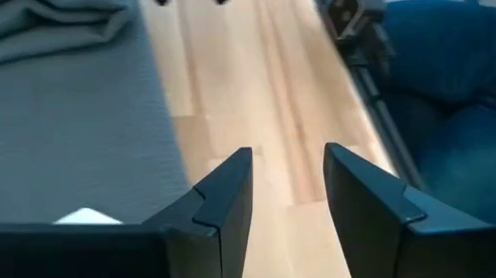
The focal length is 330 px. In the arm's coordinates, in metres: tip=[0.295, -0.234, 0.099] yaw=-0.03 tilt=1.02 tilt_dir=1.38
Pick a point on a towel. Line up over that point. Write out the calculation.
Towel: pixel (43, 93)
Going straight down, the gripper lands at: (239, 229)
Error right in the image: about -0.122 m
Error up in the image: about 0.073 m
Image right, in the arm's axes = (cos(yaw), sin(yaw)) = (cos(-0.03), sin(-0.03)) = (1.000, -0.030)
Image up, in the arm's axes = (-sin(yaw), cos(yaw)) = (0.030, 1.000)
Move = error right * image right + error up * image up = -0.122 * (1.000, -0.030) + 0.073 * (0.030, 1.000) = (-0.120, 0.077) m
New position = tip + move = (0.295, -0.234) + (-0.120, 0.077) = (0.175, -0.157) m
Length of the move = sqrt((-0.120)^2 + 0.077^2) = 0.143 m
Lined up to begin with (within 0.02 m)? 0.143 >= 0.02, so no
